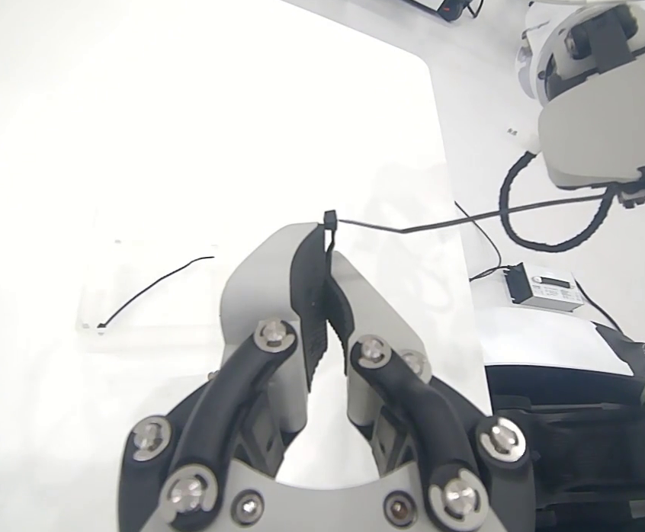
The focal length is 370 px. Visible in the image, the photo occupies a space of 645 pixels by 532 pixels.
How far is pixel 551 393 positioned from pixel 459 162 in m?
1.134

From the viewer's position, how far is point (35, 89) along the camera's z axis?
0.322m

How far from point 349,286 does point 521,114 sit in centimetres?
237.0

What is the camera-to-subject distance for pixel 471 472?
6.4 cm

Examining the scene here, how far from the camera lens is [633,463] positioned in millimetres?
645

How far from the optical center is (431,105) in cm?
53.8

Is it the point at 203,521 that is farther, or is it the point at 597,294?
the point at 597,294

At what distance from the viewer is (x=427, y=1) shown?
2.213 m

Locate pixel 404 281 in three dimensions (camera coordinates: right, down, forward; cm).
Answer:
(8.1, 1.5, 36.2)

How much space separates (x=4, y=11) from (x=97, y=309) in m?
0.362

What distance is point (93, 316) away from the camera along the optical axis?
0.833ft

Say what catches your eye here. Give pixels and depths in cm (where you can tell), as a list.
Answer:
- strap (406, 229): 39.6 cm
- flat clear tray (94, 328)

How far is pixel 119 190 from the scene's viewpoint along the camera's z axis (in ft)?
0.999

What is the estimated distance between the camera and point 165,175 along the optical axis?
1.072ft

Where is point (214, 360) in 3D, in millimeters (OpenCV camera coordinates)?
(-79, 70, 269)

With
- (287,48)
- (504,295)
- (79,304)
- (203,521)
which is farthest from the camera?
(504,295)

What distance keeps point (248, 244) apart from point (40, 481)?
0.211m

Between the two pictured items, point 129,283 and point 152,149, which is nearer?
point 129,283
